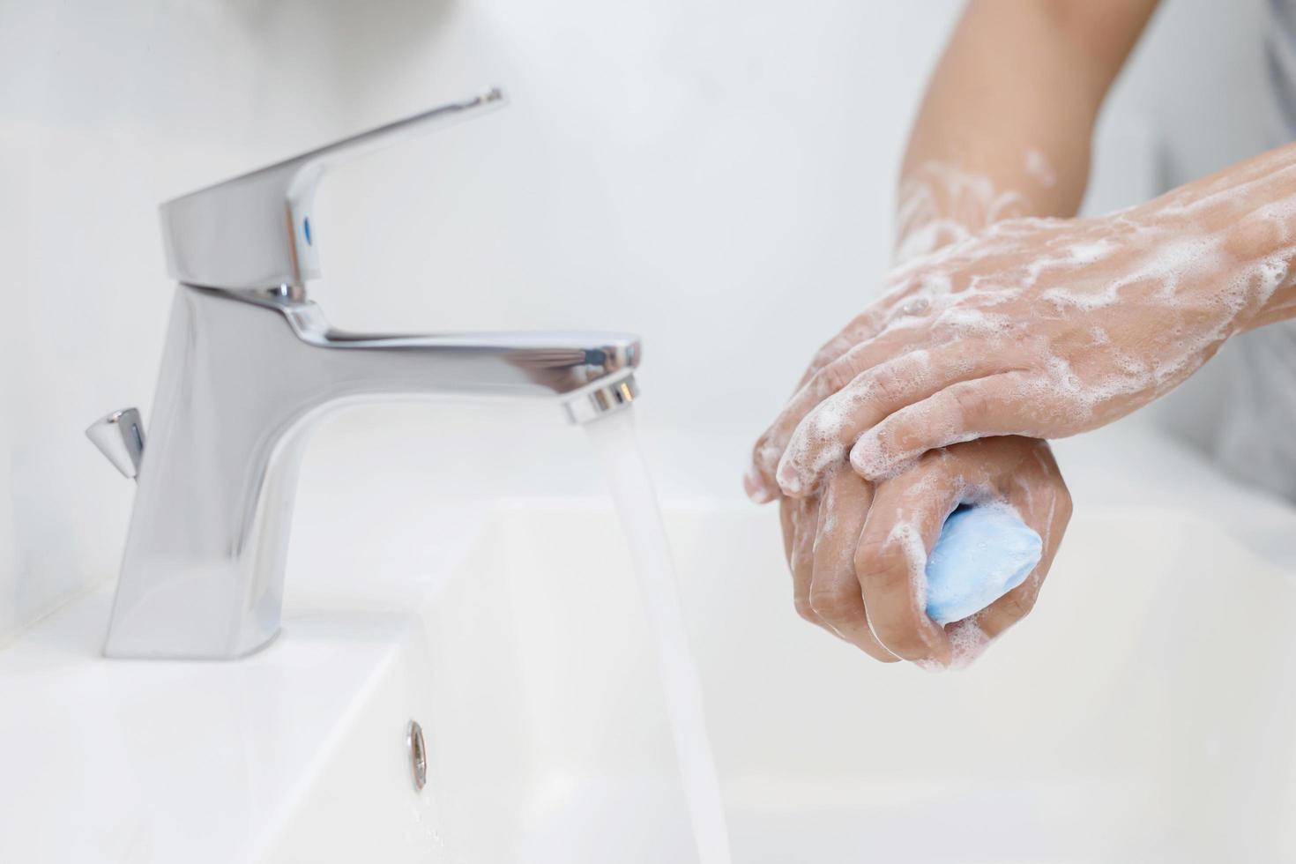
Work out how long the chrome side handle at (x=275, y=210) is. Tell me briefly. Around 0.106 meters, longest side.
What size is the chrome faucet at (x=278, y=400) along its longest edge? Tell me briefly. I'd guess 0.199 meters.
